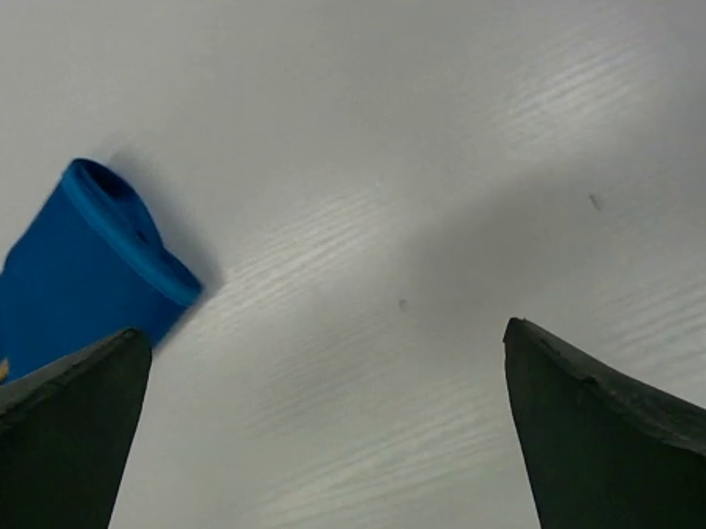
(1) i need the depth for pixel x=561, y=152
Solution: Roughly 258 mm.
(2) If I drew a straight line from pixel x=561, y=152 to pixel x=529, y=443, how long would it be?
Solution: Estimated: 160 mm.
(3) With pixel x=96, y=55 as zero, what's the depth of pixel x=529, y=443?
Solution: Looks like -176 mm.
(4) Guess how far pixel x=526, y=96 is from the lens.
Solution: That's 259 mm.
